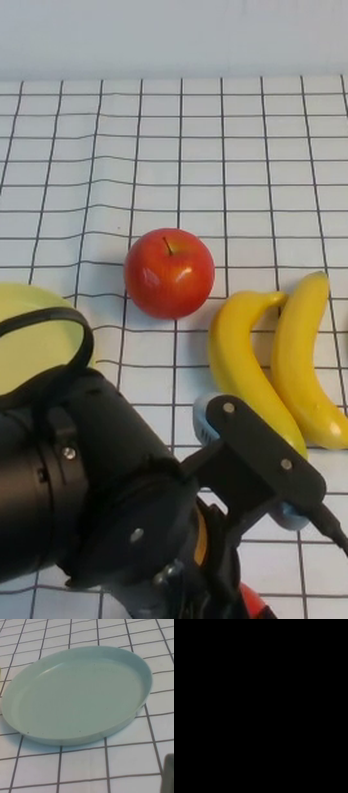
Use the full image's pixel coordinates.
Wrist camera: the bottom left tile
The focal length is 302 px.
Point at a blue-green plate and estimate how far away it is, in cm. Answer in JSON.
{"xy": [77, 697], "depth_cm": 40.4}
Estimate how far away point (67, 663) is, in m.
0.471
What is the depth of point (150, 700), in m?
0.374
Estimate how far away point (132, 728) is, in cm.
34.4
